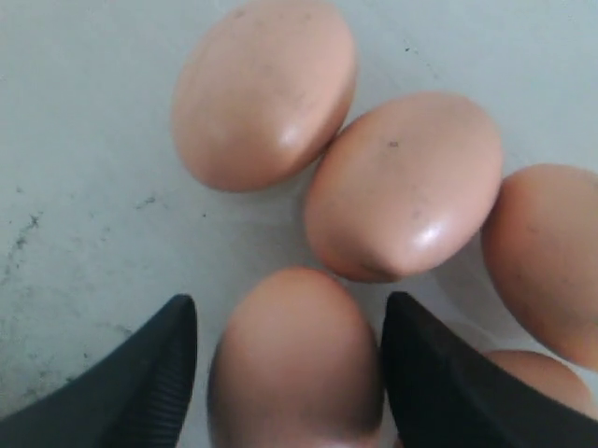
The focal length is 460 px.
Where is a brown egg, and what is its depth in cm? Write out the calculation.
Location: (264, 91)
Edge pixels: (175, 95), (352, 95)
Size in pixels = 352 - 175 = 177 px
True size ≈ 4.4 cm
Distance = focal length · true size / size in pixels = 460 · 4.4 / 177 = 11.4 cm
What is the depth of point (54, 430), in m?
0.062
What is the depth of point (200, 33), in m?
0.148
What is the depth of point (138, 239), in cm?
13.8
